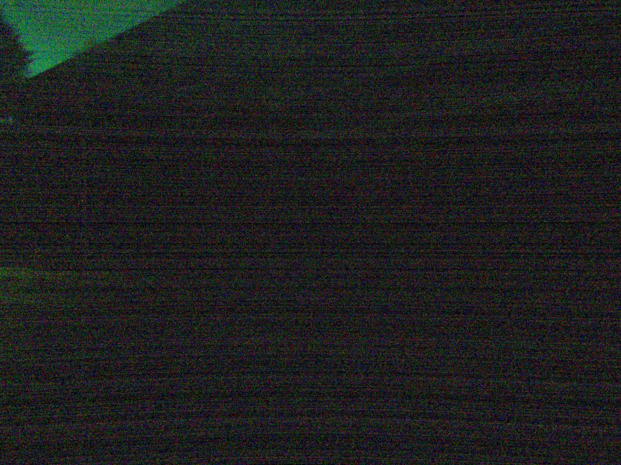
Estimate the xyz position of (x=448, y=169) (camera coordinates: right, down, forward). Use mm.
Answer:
(5598, -2465, 15736)

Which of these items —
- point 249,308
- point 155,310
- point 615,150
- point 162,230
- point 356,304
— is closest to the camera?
point 356,304

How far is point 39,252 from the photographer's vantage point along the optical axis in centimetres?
1928

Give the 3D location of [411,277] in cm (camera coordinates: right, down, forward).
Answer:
(228, 99, 870)

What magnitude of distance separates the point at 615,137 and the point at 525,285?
27.7 feet

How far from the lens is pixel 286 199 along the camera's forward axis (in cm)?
1967

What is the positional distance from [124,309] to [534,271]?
912cm

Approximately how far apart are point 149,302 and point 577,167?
14266 millimetres

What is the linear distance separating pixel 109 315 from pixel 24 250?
58.8 feet

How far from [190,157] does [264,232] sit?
18.9 meters

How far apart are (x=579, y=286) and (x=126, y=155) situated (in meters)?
24.3

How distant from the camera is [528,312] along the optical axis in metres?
5.23

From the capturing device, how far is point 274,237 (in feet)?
41.6

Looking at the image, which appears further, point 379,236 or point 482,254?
point 379,236

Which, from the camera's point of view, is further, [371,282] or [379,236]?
[379,236]

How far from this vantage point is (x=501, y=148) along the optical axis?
19065 mm

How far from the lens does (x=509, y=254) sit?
8.92 m

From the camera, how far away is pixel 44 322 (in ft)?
22.7

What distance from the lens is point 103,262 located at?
1498cm

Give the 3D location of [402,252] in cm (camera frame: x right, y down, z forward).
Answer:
(245, 51, 1029)

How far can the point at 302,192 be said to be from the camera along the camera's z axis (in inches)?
743

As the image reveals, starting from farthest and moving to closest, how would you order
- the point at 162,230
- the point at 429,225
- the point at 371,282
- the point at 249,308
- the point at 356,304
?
the point at 162,230, the point at 429,225, the point at 371,282, the point at 249,308, the point at 356,304

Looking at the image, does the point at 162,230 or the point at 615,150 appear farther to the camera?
the point at 162,230
